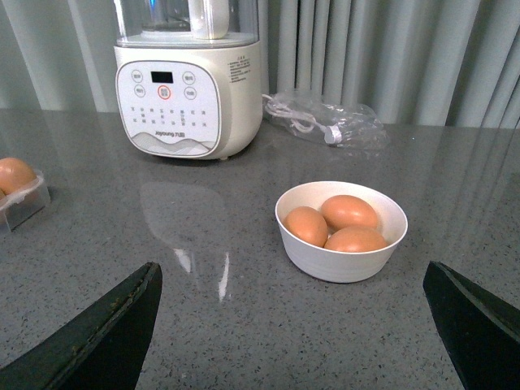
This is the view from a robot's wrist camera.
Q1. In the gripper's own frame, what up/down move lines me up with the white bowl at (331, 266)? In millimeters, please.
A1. down: 109

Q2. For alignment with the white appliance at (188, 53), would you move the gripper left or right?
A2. left

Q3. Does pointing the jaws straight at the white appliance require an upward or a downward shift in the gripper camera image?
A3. up

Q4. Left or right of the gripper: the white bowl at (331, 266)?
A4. right

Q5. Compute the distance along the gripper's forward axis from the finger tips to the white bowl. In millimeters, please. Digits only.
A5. 124

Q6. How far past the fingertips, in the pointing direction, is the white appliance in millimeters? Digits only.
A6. 363

